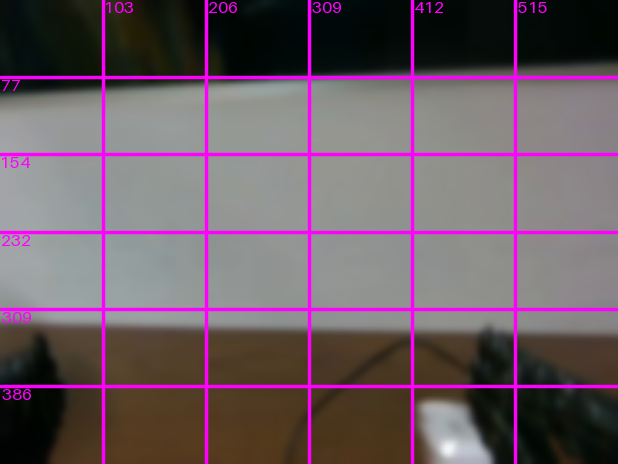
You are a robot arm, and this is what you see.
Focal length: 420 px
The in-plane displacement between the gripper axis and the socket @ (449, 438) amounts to 157 millimetres right and 227 millimetres down.
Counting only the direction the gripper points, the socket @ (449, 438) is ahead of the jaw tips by 170 millimetres.
